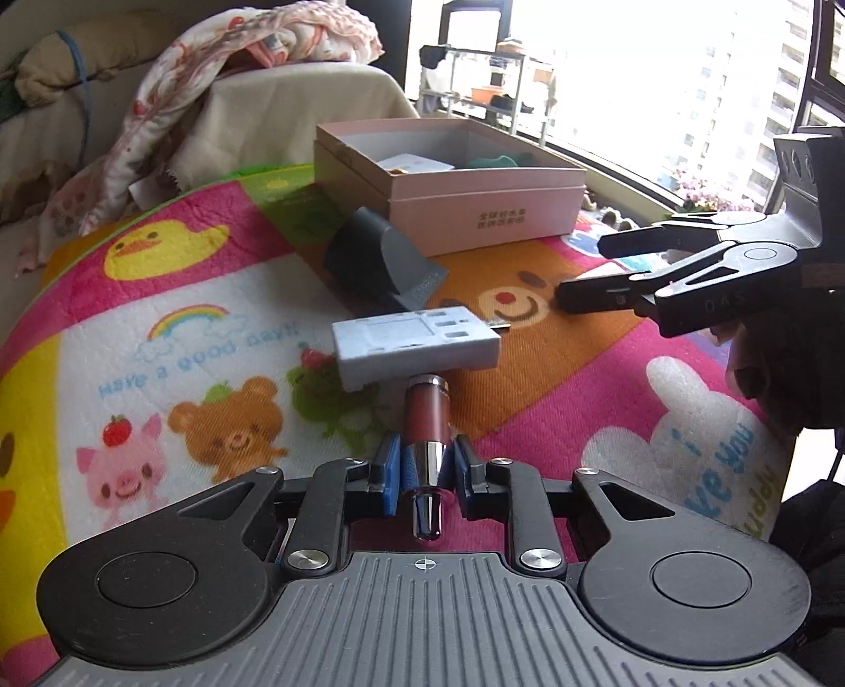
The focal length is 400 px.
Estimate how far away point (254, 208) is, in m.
0.343
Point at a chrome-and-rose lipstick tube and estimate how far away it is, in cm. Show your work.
Location: (426, 437)
Edges: (405, 458), (443, 457)
Size in the image = √((443 - 405)² + (458 - 457)²) = 38 px
Actual size ≈ 1.2 cm
Distance from the camera = focal length × actual size / size in the image = 400 × 1.2 / 38 = 12.6 cm
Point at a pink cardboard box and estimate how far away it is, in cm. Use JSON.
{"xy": [453, 211], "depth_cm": 27.3}
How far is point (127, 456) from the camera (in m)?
0.143
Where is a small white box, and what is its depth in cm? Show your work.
Location: (385, 346)
Edges: (337, 358), (494, 331)
Size in the image = √((494 - 337)² + (358 - 331)²) = 159 px
Actual size ≈ 7.4 cm
Distance from the camera = focal length × actual size / size in the image = 400 × 7.4 / 159 = 18.6 cm
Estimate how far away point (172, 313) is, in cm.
21.8
